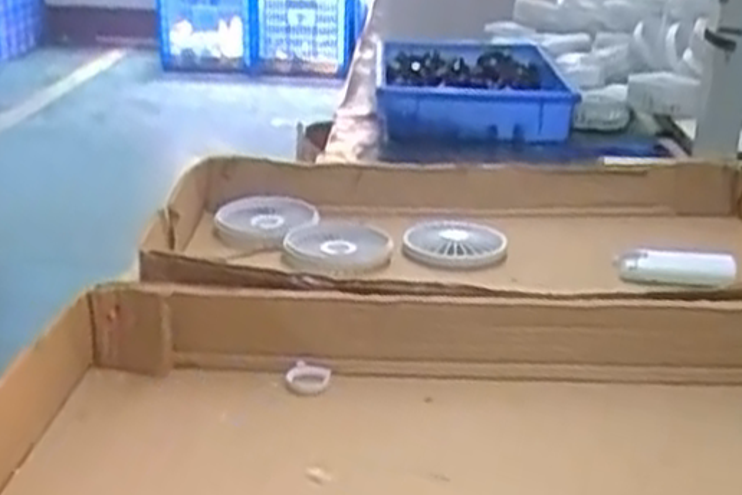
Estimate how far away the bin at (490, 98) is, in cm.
135.3
